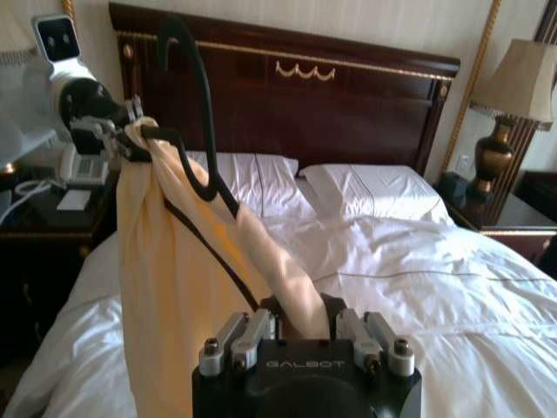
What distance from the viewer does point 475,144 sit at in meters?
2.06

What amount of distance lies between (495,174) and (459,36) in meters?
0.71

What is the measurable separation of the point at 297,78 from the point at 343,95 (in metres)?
0.30

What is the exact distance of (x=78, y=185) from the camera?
52.49 inches

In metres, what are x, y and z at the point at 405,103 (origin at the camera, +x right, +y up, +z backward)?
(0.779, 0.524, -1.789)

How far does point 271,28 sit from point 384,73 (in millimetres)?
703

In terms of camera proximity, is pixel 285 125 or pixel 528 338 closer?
pixel 528 338

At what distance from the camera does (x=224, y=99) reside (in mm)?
1579

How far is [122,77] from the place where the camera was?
1446 mm

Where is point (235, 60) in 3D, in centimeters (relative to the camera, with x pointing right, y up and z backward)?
(-24.9, 61.2, -150.7)

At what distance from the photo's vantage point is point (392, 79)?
1715 mm

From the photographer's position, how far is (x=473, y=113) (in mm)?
1963

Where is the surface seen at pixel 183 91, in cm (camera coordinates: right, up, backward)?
(-53.2, 49.5, -152.0)

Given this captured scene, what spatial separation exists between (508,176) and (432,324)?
1.82 m

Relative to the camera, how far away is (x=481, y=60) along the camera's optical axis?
5.996ft

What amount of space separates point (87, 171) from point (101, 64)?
42.9 centimetres

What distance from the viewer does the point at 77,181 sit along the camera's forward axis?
1.32 metres

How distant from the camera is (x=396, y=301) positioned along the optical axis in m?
0.99

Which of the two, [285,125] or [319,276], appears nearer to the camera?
[319,276]

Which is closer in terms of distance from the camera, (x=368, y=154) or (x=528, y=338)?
(x=528, y=338)

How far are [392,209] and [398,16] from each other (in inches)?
33.60
